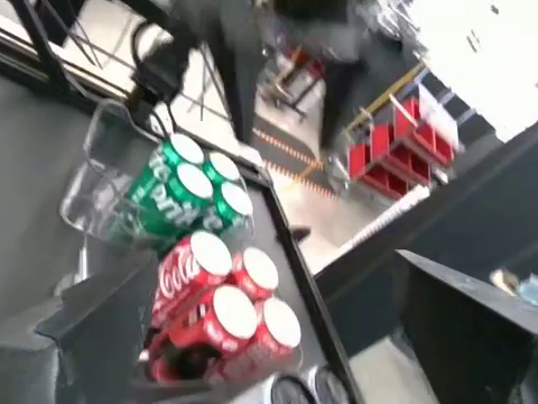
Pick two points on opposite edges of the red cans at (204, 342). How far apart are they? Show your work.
Actual size ≈ 5.7 cm
Opposite edges: (181, 315), (219, 359)
Apparent size = √((219 − 181)² + (359 − 315)²) = 58 px
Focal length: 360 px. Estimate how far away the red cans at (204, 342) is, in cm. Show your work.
Depth = focal length × actual size / apparent size = 360 × 5.7 / 58 = 35.4 cm
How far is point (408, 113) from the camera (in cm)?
365.6
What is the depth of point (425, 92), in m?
3.725
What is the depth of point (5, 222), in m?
0.405
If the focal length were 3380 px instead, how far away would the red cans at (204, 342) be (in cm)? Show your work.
Depth = focal length × actual size / apparent size = 3380 × 5.7 / 58 = 332.2 cm
